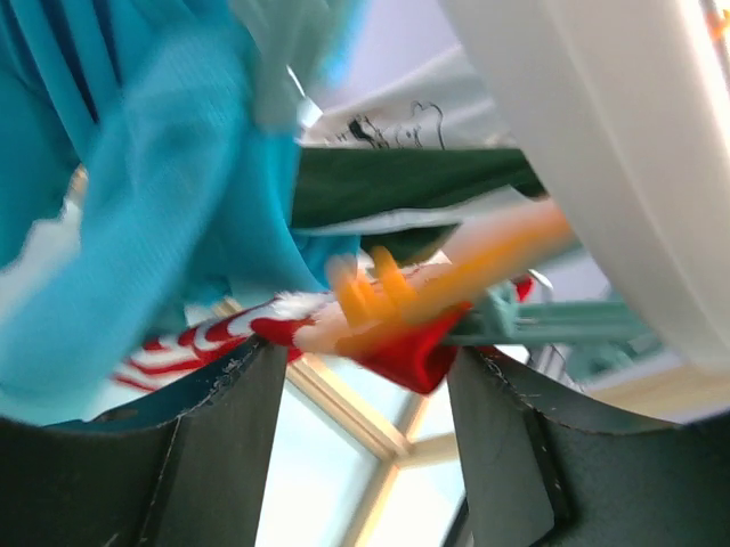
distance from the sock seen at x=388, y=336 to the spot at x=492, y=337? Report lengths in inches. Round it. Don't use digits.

One inch.

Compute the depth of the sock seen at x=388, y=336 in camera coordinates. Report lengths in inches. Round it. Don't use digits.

Five inches.

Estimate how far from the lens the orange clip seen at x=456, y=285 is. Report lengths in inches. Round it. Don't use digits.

Four inches.

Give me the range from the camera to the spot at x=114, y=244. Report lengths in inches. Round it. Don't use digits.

Five inches.

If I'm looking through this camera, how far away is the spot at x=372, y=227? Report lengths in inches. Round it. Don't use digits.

Fifteen inches.

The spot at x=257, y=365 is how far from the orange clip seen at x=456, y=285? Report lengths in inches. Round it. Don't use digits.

Two inches.

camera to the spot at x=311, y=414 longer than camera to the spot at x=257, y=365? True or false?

True.

